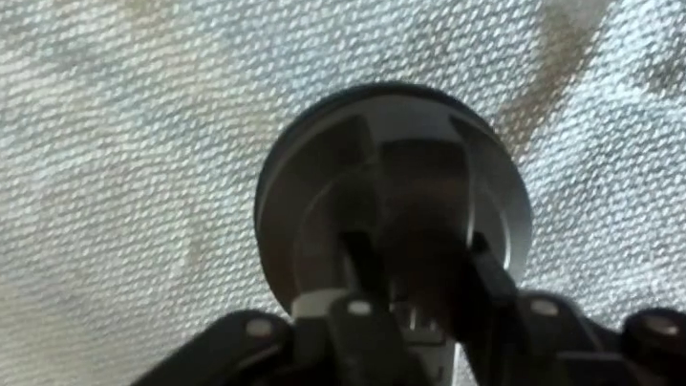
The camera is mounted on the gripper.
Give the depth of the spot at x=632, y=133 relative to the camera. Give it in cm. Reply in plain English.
The camera is separated from the spot at x=632, y=133 by 30.0 cm.
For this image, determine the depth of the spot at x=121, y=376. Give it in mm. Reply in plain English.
The spot at x=121, y=376 has a depth from the camera of 336 mm.
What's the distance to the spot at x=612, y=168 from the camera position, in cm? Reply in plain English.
In camera coordinates, the spot at x=612, y=168 has a depth of 30.5 cm.
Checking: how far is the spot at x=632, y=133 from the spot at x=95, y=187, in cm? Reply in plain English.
The actual distance between the spot at x=632, y=133 and the spot at x=95, y=187 is close to 22.8 cm.
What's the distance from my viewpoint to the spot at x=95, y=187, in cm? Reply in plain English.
The spot at x=95, y=187 appears at a camera distance of 29.9 cm.
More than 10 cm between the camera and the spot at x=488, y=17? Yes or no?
Yes
